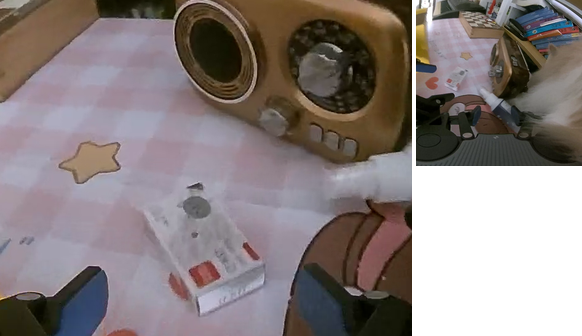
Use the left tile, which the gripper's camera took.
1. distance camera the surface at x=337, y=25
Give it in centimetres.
18.2 centimetres
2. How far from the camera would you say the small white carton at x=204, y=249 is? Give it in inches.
7.1 inches
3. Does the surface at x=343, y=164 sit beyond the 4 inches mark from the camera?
yep
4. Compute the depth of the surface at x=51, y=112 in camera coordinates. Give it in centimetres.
28.6 centimetres
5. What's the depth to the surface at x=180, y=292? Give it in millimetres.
180 millimetres
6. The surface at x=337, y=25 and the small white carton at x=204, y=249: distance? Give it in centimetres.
10.8 centimetres
